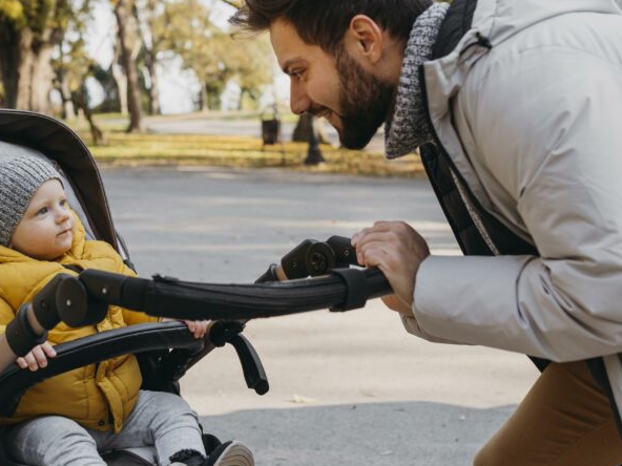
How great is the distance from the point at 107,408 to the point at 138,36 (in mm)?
44309

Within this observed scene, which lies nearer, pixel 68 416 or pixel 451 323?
pixel 451 323

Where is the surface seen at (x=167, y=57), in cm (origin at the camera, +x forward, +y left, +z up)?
(5543, 704, 864)

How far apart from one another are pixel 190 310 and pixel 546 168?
0.64m

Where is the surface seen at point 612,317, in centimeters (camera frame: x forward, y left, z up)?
(180, -47, -13)

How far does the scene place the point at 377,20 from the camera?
2.11 m

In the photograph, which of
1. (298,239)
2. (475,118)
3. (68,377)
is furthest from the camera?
(298,239)

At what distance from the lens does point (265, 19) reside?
2.21m

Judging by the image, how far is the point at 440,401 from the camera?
5.31m

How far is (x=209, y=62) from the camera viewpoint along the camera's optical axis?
52.7m

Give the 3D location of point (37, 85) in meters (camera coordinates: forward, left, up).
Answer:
(23.38, 5.68, 3.07)

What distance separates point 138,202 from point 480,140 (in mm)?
11791

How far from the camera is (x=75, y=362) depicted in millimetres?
2436

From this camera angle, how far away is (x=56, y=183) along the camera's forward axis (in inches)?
127

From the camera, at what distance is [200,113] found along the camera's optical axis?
156 ft

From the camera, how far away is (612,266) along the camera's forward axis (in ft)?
5.80

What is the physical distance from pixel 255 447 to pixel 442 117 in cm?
289

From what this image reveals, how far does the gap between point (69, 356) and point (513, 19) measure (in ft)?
3.85

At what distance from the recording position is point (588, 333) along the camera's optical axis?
184 cm

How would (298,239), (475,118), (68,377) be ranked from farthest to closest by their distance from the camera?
1. (298,239)
2. (68,377)
3. (475,118)

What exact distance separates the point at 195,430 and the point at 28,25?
21.0 metres

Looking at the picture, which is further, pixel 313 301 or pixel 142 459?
pixel 142 459

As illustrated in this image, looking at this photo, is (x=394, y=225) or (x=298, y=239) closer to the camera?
(x=394, y=225)
